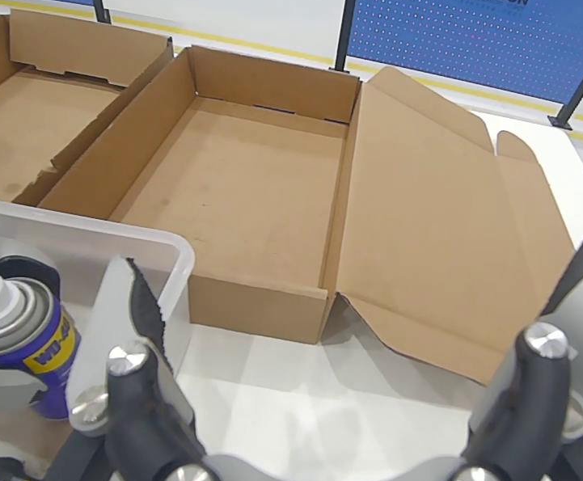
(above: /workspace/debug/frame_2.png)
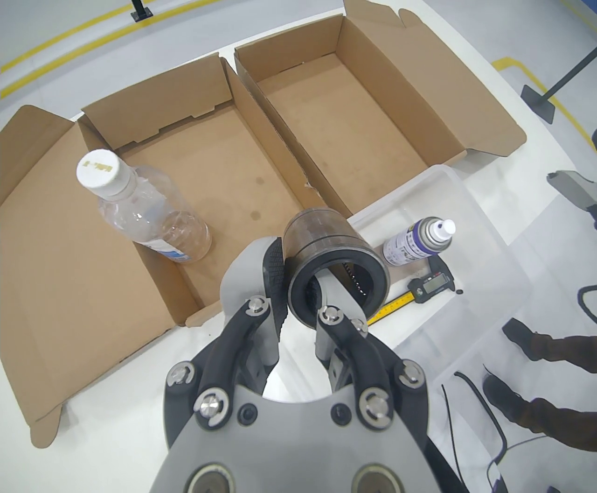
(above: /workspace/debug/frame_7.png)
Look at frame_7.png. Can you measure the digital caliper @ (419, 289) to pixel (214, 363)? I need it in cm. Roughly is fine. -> Measured point to point, the digital caliper @ (419, 289) and pixel (214, 363) are 33 cm apart.
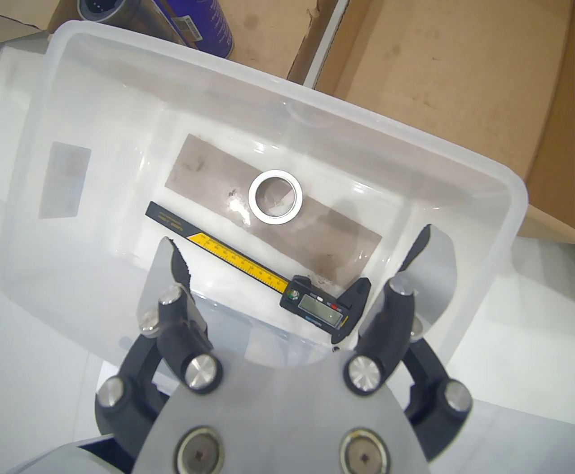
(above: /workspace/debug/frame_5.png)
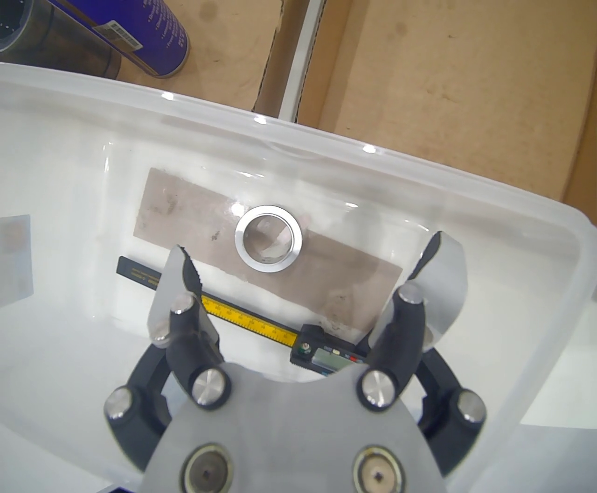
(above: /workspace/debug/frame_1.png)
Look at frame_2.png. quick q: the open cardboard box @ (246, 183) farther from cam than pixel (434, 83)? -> no
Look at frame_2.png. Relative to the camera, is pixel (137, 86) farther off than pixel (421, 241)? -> yes
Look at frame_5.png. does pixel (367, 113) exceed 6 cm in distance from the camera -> yes
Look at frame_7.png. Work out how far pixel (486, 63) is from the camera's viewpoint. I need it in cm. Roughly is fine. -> Pixel (486, 63) sits 46 cm from the camera.
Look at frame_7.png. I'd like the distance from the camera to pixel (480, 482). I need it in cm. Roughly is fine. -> Pixel (480, 482) has a depth from the camera of 59 cm.
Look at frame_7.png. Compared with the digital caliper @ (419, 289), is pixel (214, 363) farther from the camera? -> no
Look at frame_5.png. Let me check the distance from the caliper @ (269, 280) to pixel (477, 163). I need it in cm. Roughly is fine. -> Between the caliper @ (269, 280) and pixel (477, 163), the distance is 17 cm.
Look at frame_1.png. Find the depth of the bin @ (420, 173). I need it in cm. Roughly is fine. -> Judging by eye, the bin @ (420, 173) is 7 cm from the camera.
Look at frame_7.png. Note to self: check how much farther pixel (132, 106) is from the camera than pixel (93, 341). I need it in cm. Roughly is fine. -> Taking pixel (93, 341) as the reference, pixel (132, 106) is farther away by 5 cm.
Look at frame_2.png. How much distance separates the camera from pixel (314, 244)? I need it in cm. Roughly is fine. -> The z-distance from the camera to pixel (314, 244) is 36 cm.
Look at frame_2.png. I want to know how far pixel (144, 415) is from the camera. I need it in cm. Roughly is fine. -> The range from the camera to pixel (144, 415) is 7 cm.
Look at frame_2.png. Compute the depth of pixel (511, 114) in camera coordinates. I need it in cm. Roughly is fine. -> Looking through the camera, pixel (511, 114) is about 219 cm away.
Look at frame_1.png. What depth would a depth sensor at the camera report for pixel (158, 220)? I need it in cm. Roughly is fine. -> Pixel (158, 220) sits 18 cm from the camera.
